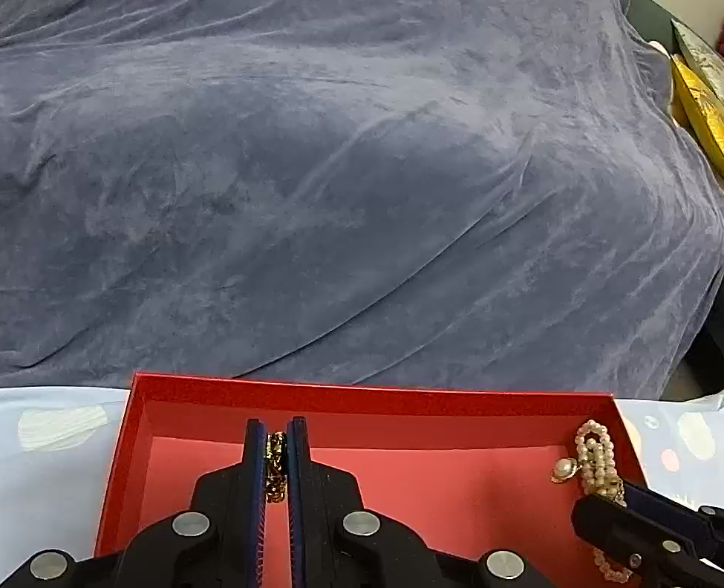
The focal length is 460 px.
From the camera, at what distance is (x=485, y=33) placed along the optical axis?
892 mm

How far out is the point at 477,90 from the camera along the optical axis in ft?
2.55

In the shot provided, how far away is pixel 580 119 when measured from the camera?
81.9 cm

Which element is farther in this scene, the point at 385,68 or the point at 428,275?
the point at 385,68

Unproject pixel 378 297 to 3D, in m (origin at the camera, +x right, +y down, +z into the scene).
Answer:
(0.024, 0.005, 0.657)

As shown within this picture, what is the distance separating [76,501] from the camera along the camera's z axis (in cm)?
15.8

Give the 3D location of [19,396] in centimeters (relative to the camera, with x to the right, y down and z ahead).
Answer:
(-17.4, 5.2, 18.5)

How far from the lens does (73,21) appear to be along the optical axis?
66.7 centimetres

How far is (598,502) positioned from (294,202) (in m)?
0.51

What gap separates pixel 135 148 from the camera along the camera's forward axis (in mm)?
500

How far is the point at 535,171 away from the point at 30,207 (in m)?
0.73

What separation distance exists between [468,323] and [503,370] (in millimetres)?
122

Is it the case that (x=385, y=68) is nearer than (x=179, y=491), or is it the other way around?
(x=179, y=491)

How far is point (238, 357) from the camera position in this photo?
64.0cm

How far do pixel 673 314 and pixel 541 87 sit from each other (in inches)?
21.76

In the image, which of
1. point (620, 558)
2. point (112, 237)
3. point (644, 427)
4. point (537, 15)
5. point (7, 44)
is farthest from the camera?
point (537, 15)

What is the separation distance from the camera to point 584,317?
0.77 meters
